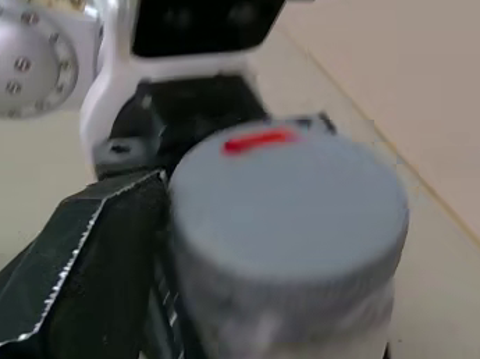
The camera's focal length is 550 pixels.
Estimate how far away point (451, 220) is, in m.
0.41
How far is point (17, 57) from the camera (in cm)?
23.1
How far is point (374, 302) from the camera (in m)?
0.10
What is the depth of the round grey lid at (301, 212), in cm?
10.3
